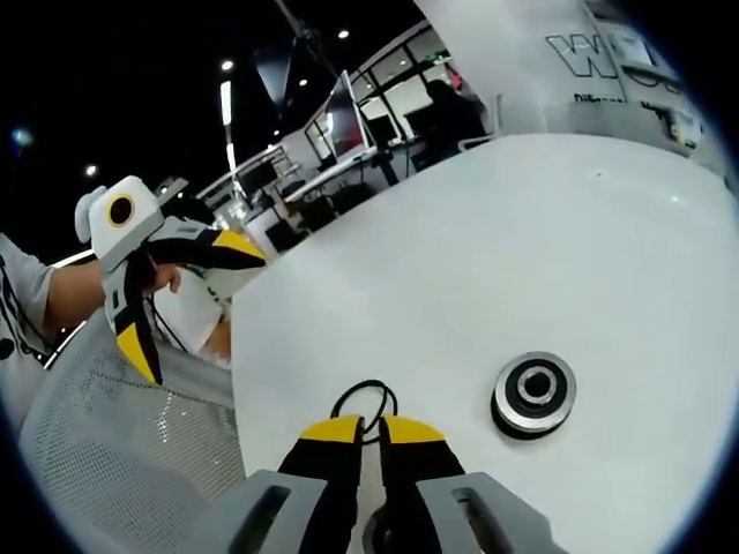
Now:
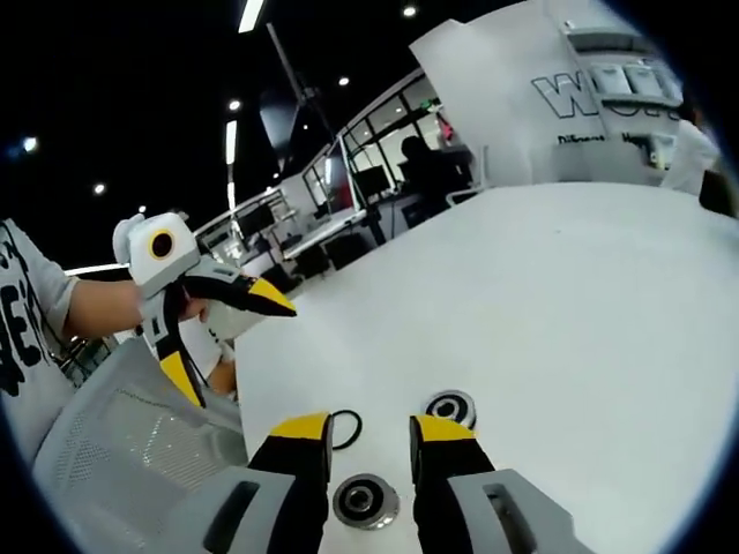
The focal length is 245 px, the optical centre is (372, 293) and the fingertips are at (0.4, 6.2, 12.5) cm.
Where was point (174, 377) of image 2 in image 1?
[129, 353]
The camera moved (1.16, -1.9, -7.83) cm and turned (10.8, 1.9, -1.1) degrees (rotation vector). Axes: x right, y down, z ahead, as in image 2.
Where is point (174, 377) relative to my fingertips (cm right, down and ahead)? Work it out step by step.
Same point in image 1: (129, 353)
Lens distortion: too large to triangulate
Depth by eye ≈ 13.4 cm
Right of the camera ≈ -15.1 cm
Down from the camera ≈ 6.5 cm
From the fingertips = (right, down, depth) − fingertips = (-15.1, 6.5, 13.4) − (0.4, 6.2, 12.5) = (-15.5, 0.3, 0.9) cm
Between the fingers? no
